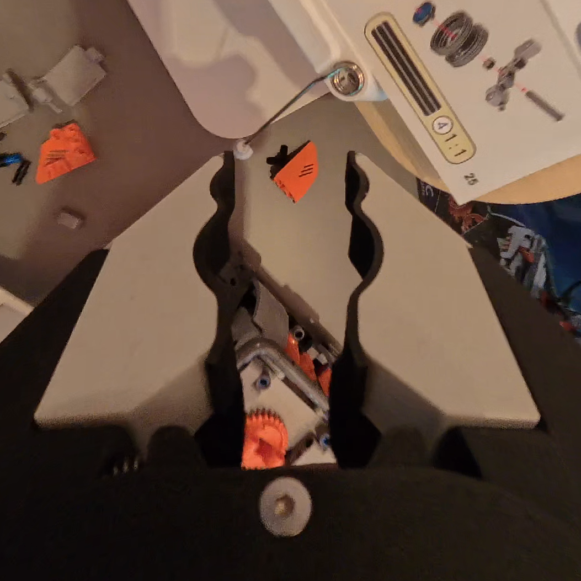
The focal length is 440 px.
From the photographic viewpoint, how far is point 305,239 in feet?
1.079

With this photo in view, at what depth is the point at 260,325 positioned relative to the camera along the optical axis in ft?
0.778

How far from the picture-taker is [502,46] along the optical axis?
11.5 centimetres

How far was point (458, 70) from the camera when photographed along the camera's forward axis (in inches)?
4.89

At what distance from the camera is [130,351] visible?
7.5 cm

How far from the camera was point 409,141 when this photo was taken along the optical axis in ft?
0.515

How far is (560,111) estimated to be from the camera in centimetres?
12.2

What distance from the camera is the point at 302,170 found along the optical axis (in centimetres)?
30.0
